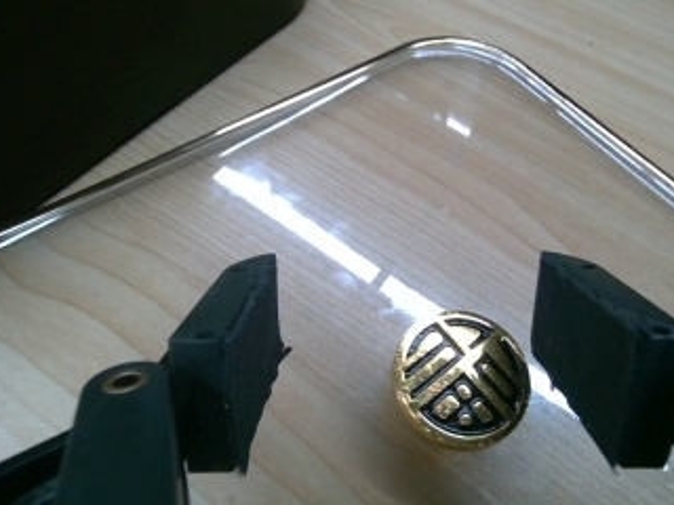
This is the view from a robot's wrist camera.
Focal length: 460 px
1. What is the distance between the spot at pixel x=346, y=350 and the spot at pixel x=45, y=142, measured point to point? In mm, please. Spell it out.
One hundred nineteen millimetres.
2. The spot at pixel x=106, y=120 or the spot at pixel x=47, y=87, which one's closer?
The spot at pixel x=47, y=87.
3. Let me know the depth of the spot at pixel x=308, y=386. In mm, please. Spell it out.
One hundred thirty-five millimetres.
